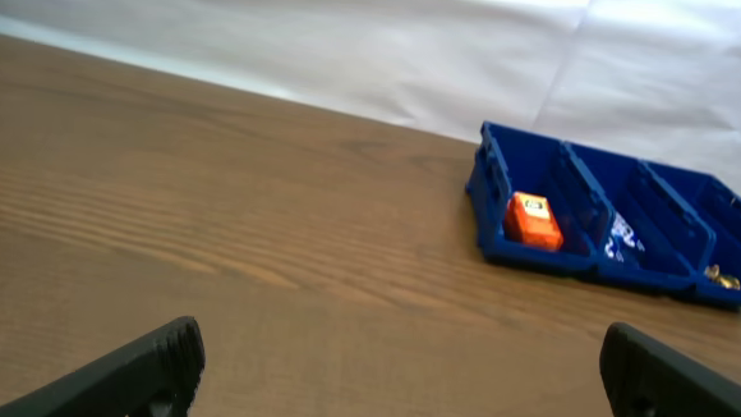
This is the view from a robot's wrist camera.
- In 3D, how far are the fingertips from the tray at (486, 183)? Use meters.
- 0.345 meters away.
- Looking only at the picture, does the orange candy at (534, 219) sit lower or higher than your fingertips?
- The orange candy at (534, 219) is higher in the picture.
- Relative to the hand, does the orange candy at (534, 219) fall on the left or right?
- right
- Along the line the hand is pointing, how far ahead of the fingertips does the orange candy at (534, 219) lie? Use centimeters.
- 27.6 centimeters or so.
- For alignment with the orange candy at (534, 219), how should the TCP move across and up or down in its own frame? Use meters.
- It's 0.116 meters to the right and 0.122 meters down.
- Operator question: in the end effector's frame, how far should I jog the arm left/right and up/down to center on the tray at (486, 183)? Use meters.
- The alignment correction needed for the tray at (486, 183) in the gripper frame is 0.074 meters to the right and 0.106 meters down.
